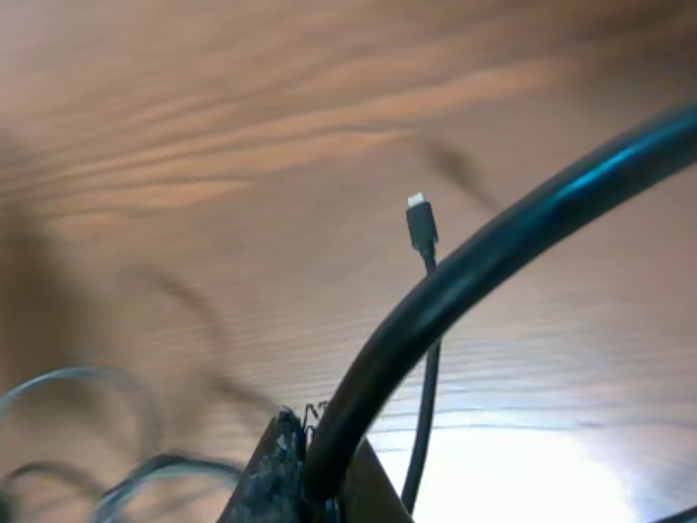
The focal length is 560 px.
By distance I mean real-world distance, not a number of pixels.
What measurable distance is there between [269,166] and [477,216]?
125 millimetres

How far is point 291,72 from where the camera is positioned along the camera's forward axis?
328 millimetres

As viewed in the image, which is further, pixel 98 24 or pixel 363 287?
pixel 98 24

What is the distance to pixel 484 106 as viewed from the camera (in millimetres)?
292

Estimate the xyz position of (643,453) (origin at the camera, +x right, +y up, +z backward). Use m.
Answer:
(0.136, -0.089, -0.268)

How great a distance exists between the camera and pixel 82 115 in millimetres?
382

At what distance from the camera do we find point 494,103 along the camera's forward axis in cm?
29.0

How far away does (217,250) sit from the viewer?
344 millimetres

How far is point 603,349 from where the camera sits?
0.274m

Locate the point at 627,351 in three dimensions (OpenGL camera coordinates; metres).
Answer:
(0.130, -0.042, -0.270)

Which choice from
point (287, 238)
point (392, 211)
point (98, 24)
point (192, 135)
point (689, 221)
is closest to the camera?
point (689, 221)

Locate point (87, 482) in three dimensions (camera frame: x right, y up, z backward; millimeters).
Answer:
(-186, -158, -380)

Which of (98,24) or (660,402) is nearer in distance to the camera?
(660,402)

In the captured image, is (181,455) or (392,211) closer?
(392,211)

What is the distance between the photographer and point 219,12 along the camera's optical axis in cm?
34.5

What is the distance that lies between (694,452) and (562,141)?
0.154 meters

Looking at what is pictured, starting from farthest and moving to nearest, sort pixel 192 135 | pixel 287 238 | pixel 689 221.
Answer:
pixel 192 135 → pixel 287 238 → pixel 689 221

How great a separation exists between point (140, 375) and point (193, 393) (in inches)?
1.73

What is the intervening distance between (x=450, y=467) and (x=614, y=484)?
0.076 m

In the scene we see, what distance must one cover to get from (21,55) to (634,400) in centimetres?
46.4

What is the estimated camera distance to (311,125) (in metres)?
0.323

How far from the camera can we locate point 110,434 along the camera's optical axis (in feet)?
1.225

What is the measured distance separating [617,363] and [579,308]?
0.030 m
